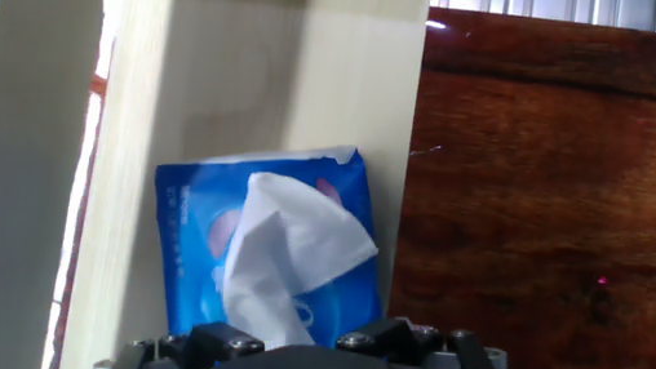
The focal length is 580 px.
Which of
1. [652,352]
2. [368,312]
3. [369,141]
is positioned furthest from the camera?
[652,352]

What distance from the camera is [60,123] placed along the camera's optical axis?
245 mm

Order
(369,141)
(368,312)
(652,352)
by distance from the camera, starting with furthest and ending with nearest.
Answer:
1. (652,352)
2. (369,141)
3. (368,312)

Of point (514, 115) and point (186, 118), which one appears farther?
point (514, 115)

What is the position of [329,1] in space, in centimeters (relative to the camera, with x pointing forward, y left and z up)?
(30.5, -0.1, 9.6)

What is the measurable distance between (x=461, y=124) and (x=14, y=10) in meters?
0.423

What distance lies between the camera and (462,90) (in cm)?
55.4

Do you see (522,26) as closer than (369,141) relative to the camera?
No

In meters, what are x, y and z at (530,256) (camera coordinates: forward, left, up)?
(0.548, -0.186, -0.066)

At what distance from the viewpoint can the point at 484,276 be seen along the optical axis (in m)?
0.549

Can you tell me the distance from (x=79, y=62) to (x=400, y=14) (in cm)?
15.9

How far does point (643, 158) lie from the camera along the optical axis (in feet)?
1.788

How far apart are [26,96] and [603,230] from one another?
0.497 m

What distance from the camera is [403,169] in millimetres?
300

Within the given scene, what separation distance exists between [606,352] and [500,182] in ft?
0.586

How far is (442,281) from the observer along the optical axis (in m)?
0.551

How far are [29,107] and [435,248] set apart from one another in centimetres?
40.5

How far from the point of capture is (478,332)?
54.9 cm

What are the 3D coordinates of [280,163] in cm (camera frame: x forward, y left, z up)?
(26.1, 2.1, 1.0)

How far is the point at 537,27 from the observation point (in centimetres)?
55.3

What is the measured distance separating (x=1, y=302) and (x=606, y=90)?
51.9 cm

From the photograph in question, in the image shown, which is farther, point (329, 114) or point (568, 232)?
point (568, 232)

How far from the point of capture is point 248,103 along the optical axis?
0.305 metres
